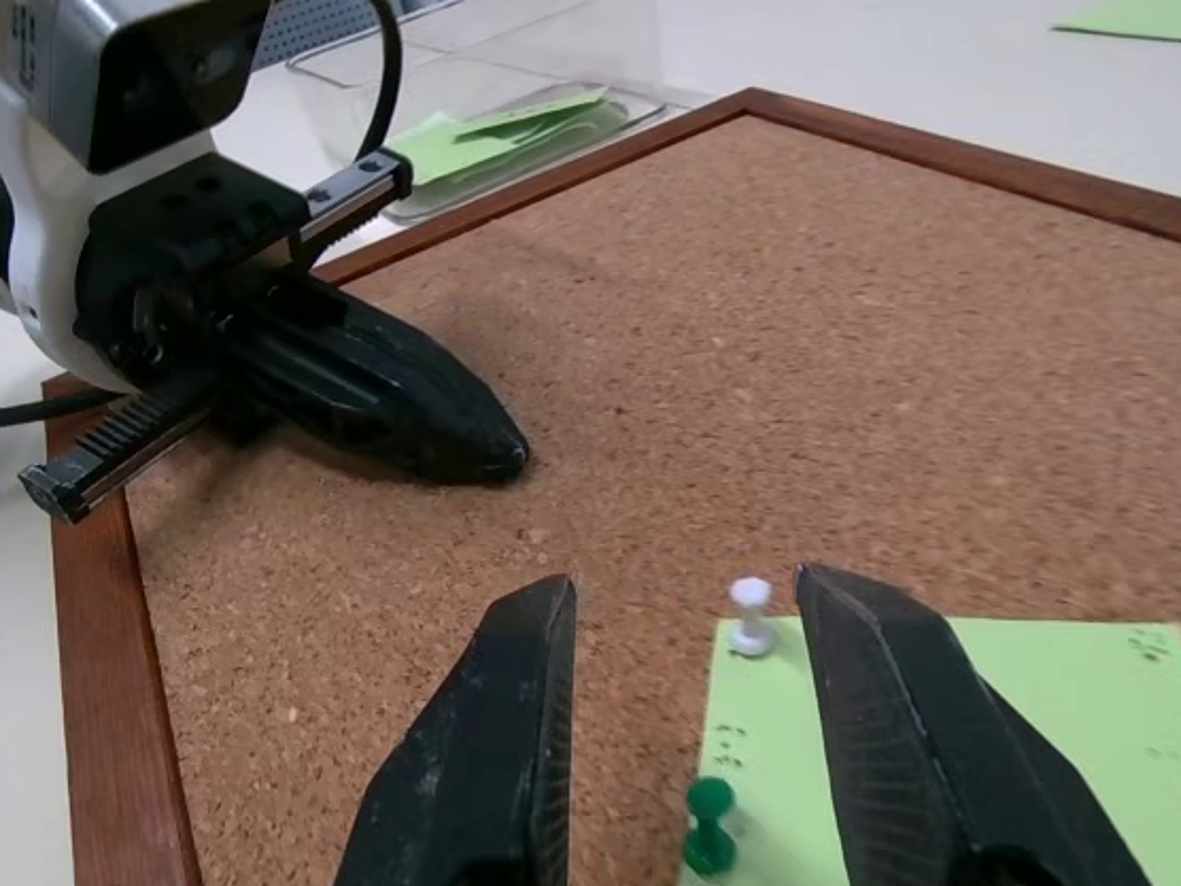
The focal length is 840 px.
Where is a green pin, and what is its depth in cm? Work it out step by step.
Pixel: (710, 850)
Opposite edges: (709, 778), (709, 876)
Span in the image = 876 - 778 = 98 px
True span ~ 1.4 cm
Distance = focal length * true span / span in the image = 840 * 1.4 / 98 = 12.0 cm
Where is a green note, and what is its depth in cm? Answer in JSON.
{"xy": [1120, 695], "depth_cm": 12.4}
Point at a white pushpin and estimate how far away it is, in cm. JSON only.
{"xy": [752, 636], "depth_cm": 14.0}
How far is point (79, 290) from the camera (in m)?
0.19
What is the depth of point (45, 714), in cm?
17.1
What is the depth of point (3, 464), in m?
0.25
